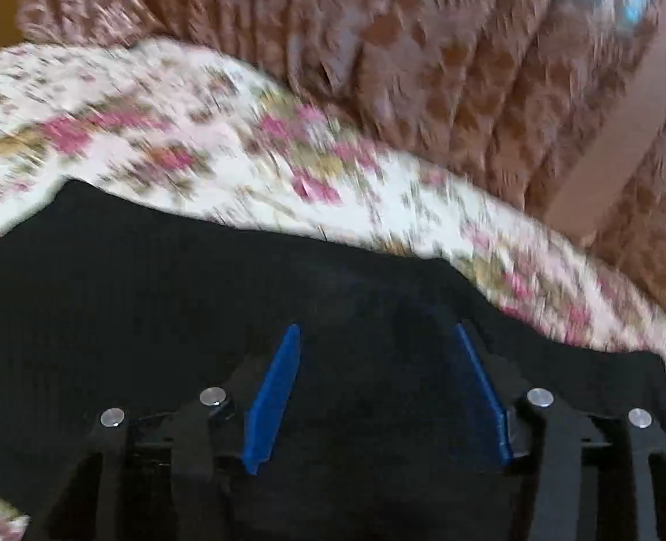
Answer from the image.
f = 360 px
> Along the viewing direction, how far away is the flowered bedspread at (143, 144)? Give it in inches.
Somewhere near 12.1 inches.
> Determine whether the surface at (211, 350) is positioned farther from the camera than the surface at (607, 110).
no
> Can you tell me whether the surface at (580, 109) or the surface at (115, 281) is closer to the camera?
That's the surface at (115, 281).
> Quick sanity check: the surface at (278, 161) more than 30 inches out from the camera?
no
> Work out how far the surface at (134, 128) is from the camera's viewpoint. Give it in inches.
12.5 inches, roughly.
> Find the distance between the black pants at (154, 294) and the flowered bedspread at (143, 144). Give it in inches.
I get 8.1 inches.
> Tell me if the black pants at (154, 294) is nearer to the camera than 20 inches.
yes
